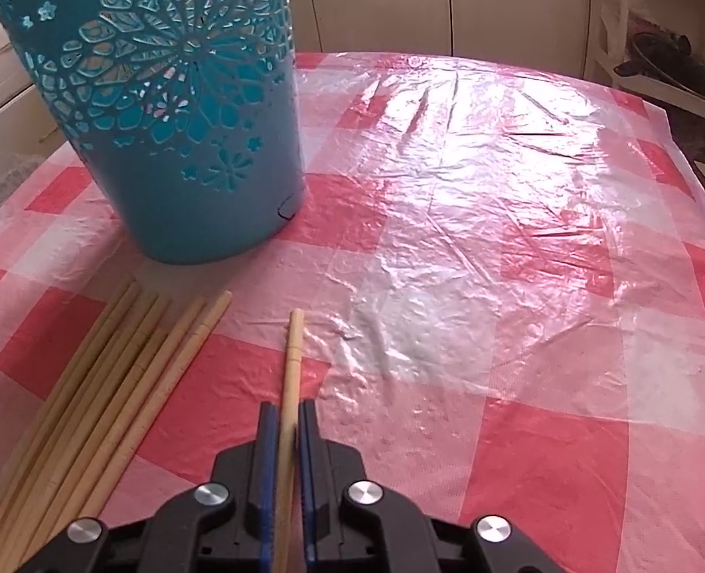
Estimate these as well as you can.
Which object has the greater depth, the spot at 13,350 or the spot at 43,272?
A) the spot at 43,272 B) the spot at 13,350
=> A
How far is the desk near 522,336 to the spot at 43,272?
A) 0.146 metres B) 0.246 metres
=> B
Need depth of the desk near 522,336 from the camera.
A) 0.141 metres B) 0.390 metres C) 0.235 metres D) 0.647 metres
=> A
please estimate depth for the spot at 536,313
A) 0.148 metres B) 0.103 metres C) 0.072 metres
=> A
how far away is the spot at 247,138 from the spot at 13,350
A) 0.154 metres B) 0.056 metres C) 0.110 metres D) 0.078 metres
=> A
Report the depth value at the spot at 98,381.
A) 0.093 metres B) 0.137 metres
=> B
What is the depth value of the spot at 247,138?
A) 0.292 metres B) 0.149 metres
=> B
